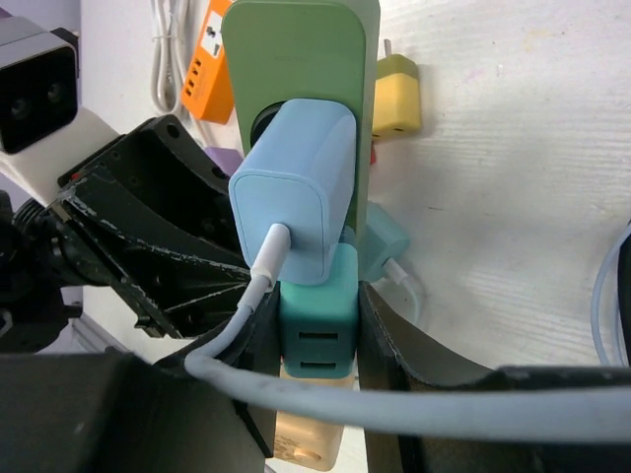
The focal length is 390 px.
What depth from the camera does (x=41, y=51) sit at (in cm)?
15.1

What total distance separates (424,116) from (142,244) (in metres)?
0.19

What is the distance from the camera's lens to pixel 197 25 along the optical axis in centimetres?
42.4

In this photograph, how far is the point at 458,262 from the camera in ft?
0.80

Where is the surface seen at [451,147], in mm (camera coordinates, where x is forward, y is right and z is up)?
(244, 81, 60)

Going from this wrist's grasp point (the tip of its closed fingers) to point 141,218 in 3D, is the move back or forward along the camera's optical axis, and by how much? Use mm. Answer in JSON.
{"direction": "forward", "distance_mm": 26}

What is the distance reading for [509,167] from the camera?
0.22 meters

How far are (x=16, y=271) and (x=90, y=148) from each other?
0.10 meters

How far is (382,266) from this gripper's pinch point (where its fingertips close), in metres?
0.12

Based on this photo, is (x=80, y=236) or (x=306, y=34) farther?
(x=80, y=236)

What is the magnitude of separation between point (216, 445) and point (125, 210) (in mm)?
139

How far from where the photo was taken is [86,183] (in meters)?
0.16

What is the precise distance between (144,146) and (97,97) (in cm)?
55.1

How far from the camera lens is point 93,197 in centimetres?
16.3

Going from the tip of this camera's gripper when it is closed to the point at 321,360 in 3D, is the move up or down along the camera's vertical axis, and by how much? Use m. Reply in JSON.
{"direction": "down", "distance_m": 0.020}

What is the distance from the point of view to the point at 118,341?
63.6cm

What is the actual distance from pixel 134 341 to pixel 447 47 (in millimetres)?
577

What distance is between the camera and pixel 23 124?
0.16 m

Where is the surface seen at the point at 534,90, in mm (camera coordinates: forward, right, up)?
(211, 116, 84)

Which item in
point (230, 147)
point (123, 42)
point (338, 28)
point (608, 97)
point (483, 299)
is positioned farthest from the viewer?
point (123, 42)

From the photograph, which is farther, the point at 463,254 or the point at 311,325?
the point at 463,254

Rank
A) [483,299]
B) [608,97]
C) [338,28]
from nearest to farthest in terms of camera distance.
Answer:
[338,28] → [608,97] → [483,299]

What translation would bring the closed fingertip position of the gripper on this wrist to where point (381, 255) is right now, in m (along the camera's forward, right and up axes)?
(0.106, 0.039, 0.009)

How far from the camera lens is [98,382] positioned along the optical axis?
3.3cm

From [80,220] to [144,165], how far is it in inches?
2.03

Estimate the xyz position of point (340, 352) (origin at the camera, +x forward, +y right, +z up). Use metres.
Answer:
(0.123, 0.005, -0.035)

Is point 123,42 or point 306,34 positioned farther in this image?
point 123,42
